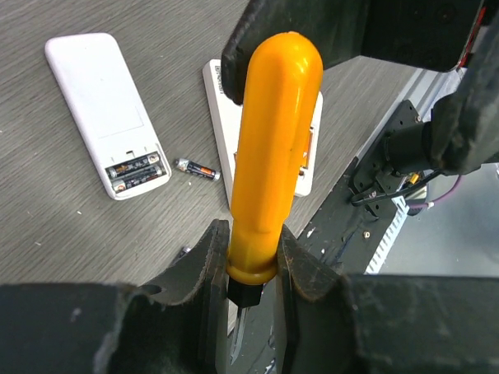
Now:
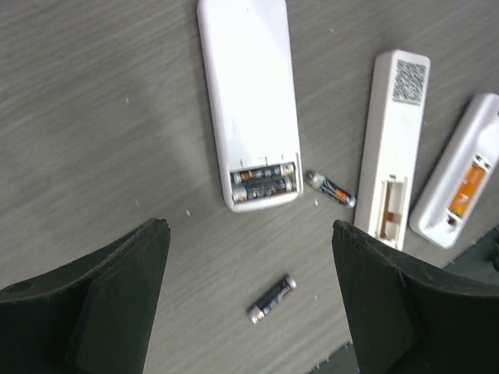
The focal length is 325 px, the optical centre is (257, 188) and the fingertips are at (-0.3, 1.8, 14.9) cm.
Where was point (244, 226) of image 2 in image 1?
[132, 213]
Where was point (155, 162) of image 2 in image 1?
[38, 176]
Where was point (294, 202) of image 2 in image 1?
[169, 185]
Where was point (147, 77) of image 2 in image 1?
[15, 111]
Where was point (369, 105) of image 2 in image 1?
[208, 102]
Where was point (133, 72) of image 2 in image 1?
[1, 109]
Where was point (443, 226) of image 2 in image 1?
[298, 179]
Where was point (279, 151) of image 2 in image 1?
[141, 144]
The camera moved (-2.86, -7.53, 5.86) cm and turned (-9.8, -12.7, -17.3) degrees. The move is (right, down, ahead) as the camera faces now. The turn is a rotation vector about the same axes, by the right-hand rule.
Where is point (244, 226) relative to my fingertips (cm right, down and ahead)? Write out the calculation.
Match in image 1: (132, 213)
Lens distortion: small
Corrected for the turn = (132, 213) rotated by (9.8, 12.7, 17.3) degrees = (214, 132)
Parallax in y = 132 − 226 = -94 px
Pixels from centre = 132 − 188 = -56 px
Depth = (focal length × move down − pixels from centre × move ahead) / parallax = (325 × (-7.53) − (-56) × 5.86) / (-94) = (-2447.25 − (-328.16)) / (-94) = -2119.09 / (-94) = 22.5 cm
Right of the camera = (x − centre x) × depth / focal length = (244 − 257) × 22.5 / 325 = -0.9 cm
Down from the camera = (y − centre y) × depth / focal length = (226 − 188) × 22.5 / 325 = 2.6 cm
From the fingertips = (right, down, depth) − fingertips = (-0.9, 2.6, 22.5) − (-0.3, 1.8, 14.9) = (-0.6, 0.8, 7.6) cm
Is that point where the fingertips would close? no
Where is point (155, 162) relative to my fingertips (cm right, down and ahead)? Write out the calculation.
Match in image 1: (38, 176)
Lens distortion: small
Corrected for the turn = (38, 176) rotated by (9.8, 12.7, 17.3) degrees = (144, 74)
Parallax in y = 74 − 162 = -88 px
Pixels from centre = 74 − 188 = -114 px
Depth = (focal length × move down − pixels from centre × move ahead) / parallax = (325 × (-7.53) − (-114) × 5.86) / (-88) = (-2447.25 − (-668.04)) / (-88) = -1779.21 / (-88) = 20.2 cm
Right of the camera = (x − centre x) × depth / focal length = (155 − 257) × 20.2 / 325 = -6.3 cm
Down from the camera = (y − centre y) × depth / focal length = (162 − 188) × 20.2 / 325 = -1.6 cm
From the fingertips = (right, down, depth) − fingertips = (-6.3, -1.6, 20.2) − (-0.3, 1.8, 14.9) = (-6.0, -3.4, 5.3) cm
Is that point where the fingertips would close? no
